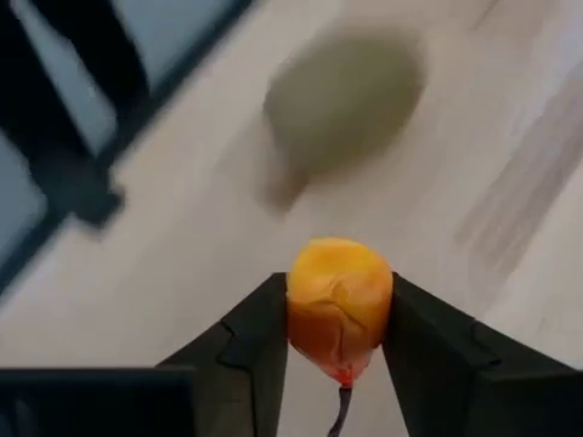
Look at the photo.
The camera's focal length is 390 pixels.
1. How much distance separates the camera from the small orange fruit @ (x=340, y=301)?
Depth: 0.083 metres.
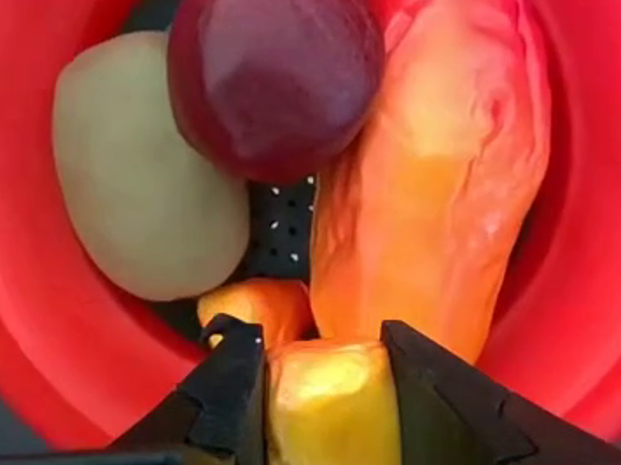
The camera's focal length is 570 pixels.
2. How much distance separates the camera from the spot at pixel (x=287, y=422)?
Depth: 0.087 metres.
